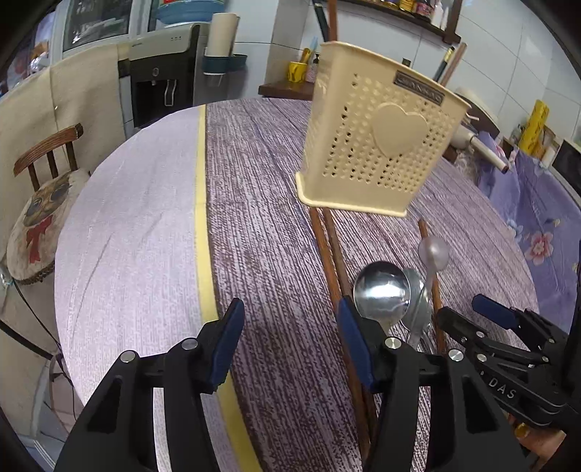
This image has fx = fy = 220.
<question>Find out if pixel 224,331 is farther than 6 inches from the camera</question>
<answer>No.</answer>
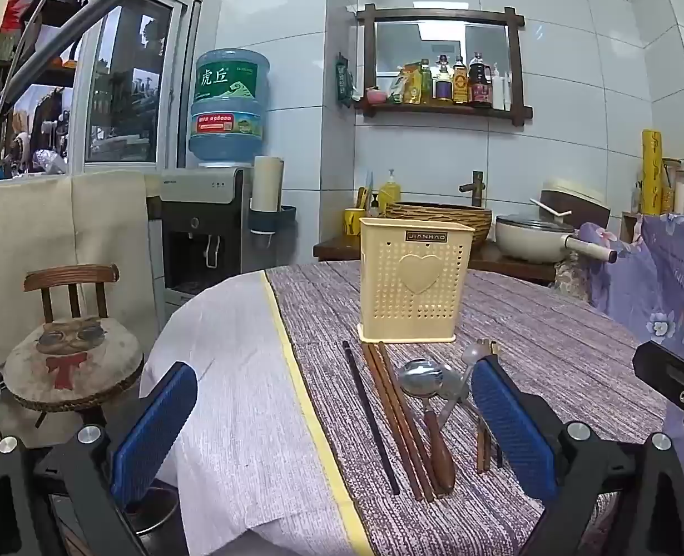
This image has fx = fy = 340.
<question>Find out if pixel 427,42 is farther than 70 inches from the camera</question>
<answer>No.</answer>
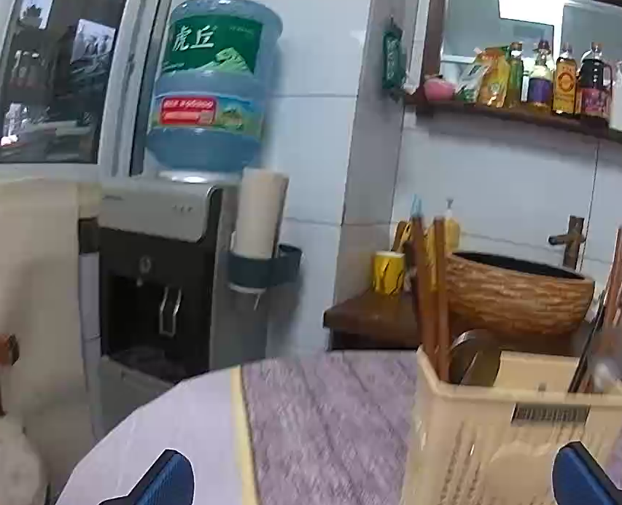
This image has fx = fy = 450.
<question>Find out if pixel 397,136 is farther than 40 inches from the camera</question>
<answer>Yes.</answer>
